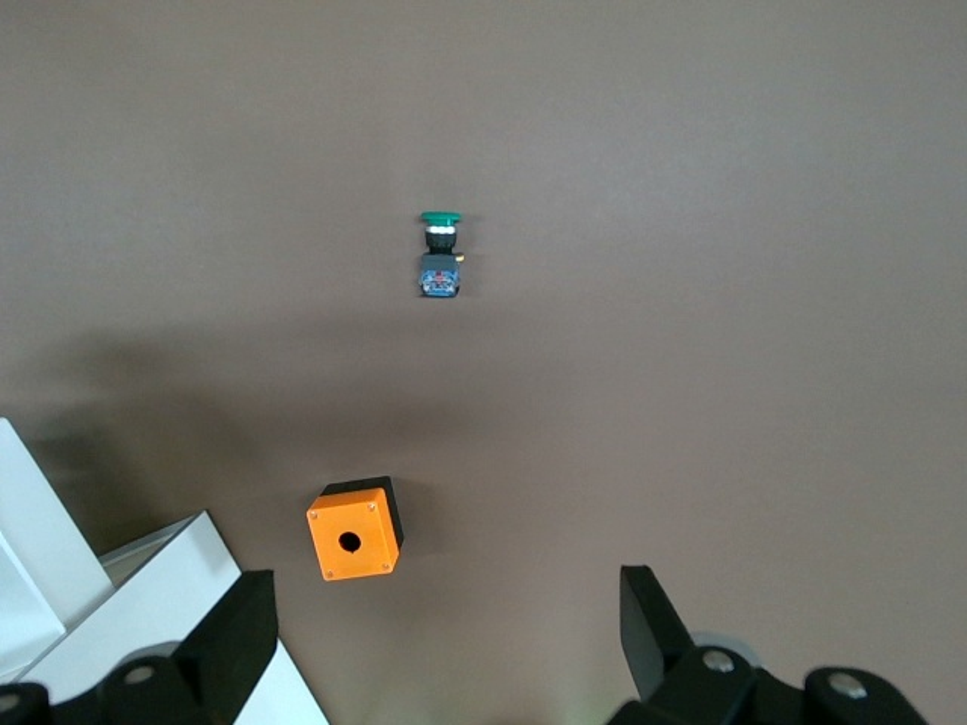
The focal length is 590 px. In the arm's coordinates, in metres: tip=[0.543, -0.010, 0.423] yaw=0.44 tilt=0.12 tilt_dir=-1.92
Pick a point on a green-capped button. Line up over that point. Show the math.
Green-capped button: at (438, 252)
Spot straight below the gripper: (507, 339)
Error right in the picture ≈ -0.063 m
Error up in the picture ≈ 0.086 m
Picture right, in the arm's axes = (cos(yaw), sin(yaw)) = (cos(0.44), sin(0.44)) = (0.905, 0.426)
Picture up, in the arm's axes = (-sin(yaw), cos(yaw)) = (-0.426, 0.905)
Move = error right · picture right + error up · picture up = -0.063 · (0.905, 0.426) + 0.086 · (-0.426, 0.905) = (-0.094, 0.051) m
New position = tip + move = (0.543, -0.010) + (-0.094, 0.051) = (0.449, 0.041) m
Length of the move = √((-0.094)² + 0.051²) = 0.107 m
Lined up to begin with (within 0.02 m)? 0.107 ≥ 0.02, so no
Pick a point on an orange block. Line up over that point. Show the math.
Orange block: at (352, 530)
Spot straight below the gripper: (507, 339)
Error right in the picture ≈ -0.150 m
Error up in the picture ≈ -0.178 m
Picture right, in the arm's axes = (cos(yaw), sin(yaw)) = (cos(0.44), sin(0.44)) = (0.905, 0.426)
Picture up, in the arm's axes = (-sin(yaw), cos(yaw)) = (-0.426, 0.905)
Move = error right · picture right + error up · picture up = -0.150 · (0.905, 0.426) + (-0.178) · (-0.426, 0.905) = (-0.060, -0.225) m
New position = tip + move = (0.543, -0.010) + (-0.060, -0.225) = (0.483, -0.235) m
Length of the move = √((-0.060)² + (-0.225)²) = 0.233 m
Lined up to begin with (within 0.02 m)? 0.233 ≥ 0.02, so no
